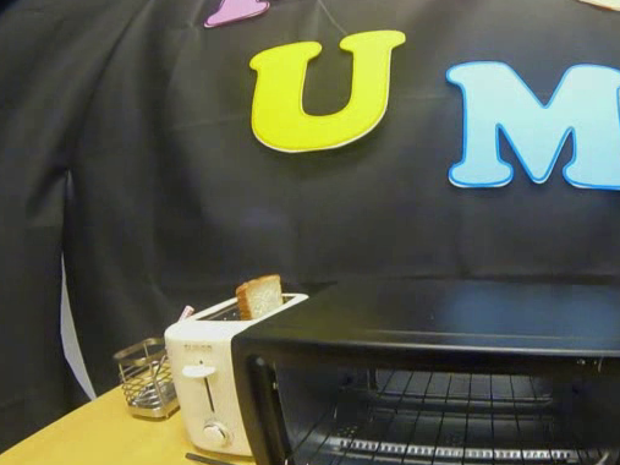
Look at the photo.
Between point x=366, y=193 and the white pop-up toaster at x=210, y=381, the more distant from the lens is point x=366, y=193.
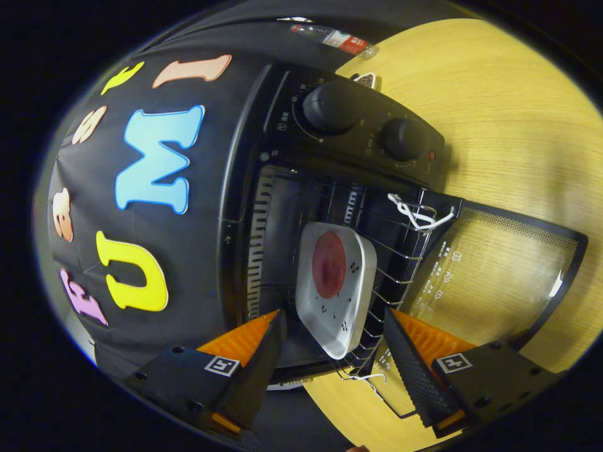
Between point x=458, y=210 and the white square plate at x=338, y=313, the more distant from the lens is the white square plate at x=338, y=313.
